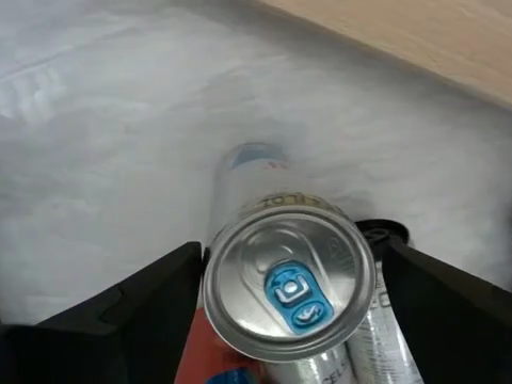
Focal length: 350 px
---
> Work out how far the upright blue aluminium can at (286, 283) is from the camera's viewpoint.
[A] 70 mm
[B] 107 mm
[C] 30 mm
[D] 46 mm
B
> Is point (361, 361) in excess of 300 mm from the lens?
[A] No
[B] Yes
A
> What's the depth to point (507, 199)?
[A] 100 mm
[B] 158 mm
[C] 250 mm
C
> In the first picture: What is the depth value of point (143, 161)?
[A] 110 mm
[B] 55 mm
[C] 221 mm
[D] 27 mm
C
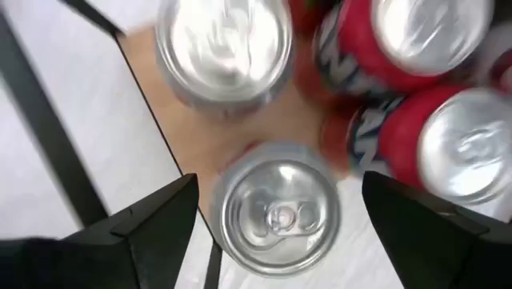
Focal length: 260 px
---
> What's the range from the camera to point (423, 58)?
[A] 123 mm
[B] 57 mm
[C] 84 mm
A
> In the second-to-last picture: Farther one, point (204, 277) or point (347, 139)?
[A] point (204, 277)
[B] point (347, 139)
B
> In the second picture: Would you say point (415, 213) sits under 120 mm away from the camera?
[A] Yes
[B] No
A
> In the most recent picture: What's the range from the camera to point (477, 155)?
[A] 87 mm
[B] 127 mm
B
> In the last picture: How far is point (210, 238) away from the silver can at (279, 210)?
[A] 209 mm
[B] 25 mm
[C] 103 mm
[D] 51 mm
A
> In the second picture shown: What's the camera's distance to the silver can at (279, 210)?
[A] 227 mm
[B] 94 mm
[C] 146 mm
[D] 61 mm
B
